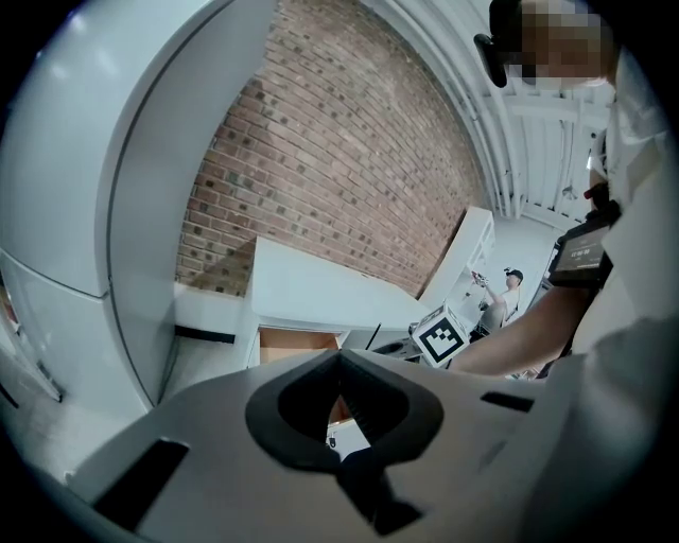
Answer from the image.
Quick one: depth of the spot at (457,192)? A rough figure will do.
That's 1193 mm.

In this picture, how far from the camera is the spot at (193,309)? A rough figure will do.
Approximately 686 mm.

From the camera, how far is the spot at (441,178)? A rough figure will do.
Roughly 1039 mm.

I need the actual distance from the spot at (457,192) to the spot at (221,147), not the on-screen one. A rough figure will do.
1742 mm

